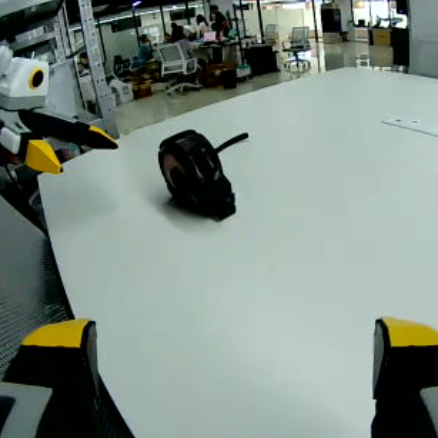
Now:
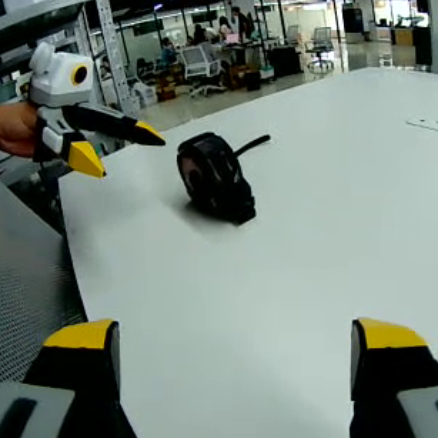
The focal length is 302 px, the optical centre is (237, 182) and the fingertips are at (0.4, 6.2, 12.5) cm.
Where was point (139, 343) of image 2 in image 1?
[124, 339]
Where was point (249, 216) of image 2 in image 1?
[229, 212]
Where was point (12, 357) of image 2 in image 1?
out of view
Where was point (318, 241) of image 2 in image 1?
[299, 237]
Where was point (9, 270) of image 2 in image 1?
out of view
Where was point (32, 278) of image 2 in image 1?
[16, 277]
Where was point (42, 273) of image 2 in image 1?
[26, 271]
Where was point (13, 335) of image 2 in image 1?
out of view
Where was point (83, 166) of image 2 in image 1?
[45, 166]
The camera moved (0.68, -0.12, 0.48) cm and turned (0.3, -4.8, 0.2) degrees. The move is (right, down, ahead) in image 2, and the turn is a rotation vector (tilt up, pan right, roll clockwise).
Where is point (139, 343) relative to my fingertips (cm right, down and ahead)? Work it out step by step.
In image 1: (124, 339)
Lens distortion: too large to triangulate
Estimated depth ≈ 20.0 cm
Right of the camera ≈ -7.6 cm
Down from the camera ≈ 12.4 cm
Offset = (right, down, depth) - fingertips = (-7.6, 12.4, 20.0) - (0.4, 6.2, 12.5) = (-8.0, 6.2, 7.5) cm
Between the fingers? no
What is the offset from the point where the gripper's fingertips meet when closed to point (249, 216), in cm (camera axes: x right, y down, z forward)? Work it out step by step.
In image 1: (229, 212)
Lens distortion: small
Corrected for the turn = (229, 212) rotated by (-0.3, 4.8, -0.2) degrees = (254, 214)
Parallax in x = 254 - 249 = 5 px, too small to triangulate
Estimated depth ≈ 32.1 cm
Right of the camera = (x - centre x) · depth / focal length = (249 - 237) · 32.1 / 302 = 1.3 cm
Down from the camera = (y - centre y) · depth / focal length = (216 - 182) · 32.1 / 302 = 3.6 cm
Offset = (right, down, depth) - fingertips = (1.3, 3.6, 32.1) - (0.4, 6.2, 12.5) = (0.9, -2.6, 19.6) cm
Between the fingers? no
